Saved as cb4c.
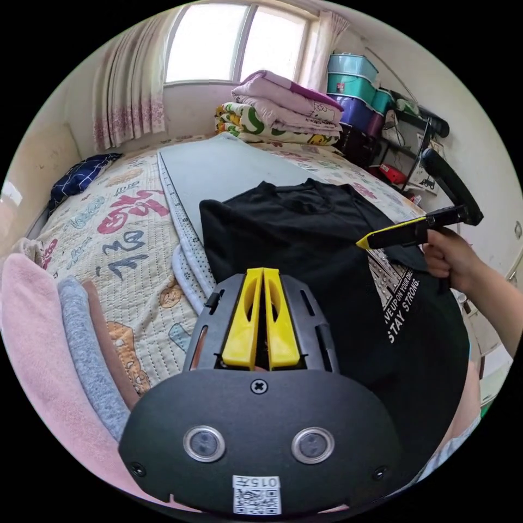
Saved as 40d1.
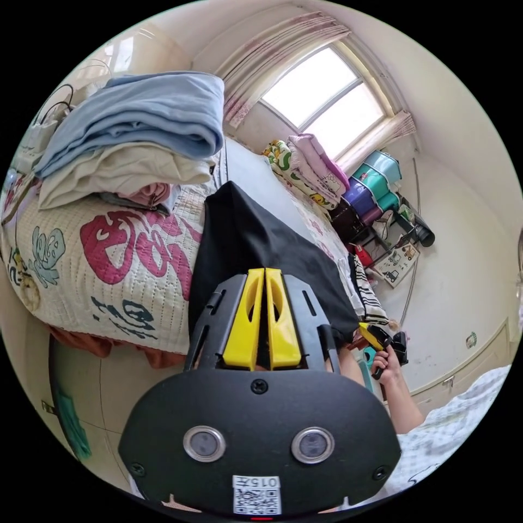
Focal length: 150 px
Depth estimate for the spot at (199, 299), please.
Around 7.8 inches.
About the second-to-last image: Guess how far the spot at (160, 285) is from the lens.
Roughly 7.4 inches.
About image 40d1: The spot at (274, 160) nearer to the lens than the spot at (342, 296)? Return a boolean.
false
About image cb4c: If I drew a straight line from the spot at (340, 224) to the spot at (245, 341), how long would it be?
Best guess: 12.1 inches.
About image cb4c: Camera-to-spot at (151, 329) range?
Somewhere near 5.9 inches.
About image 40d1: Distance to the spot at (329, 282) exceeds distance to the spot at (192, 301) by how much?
12.0 inches.
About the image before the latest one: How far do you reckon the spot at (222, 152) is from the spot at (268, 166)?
Roughly 9.7 inches in a straight line.
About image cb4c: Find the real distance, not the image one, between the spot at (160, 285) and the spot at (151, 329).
Roughly 2.5 inches in a straight line.
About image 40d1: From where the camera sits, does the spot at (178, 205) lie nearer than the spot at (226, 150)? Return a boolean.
true
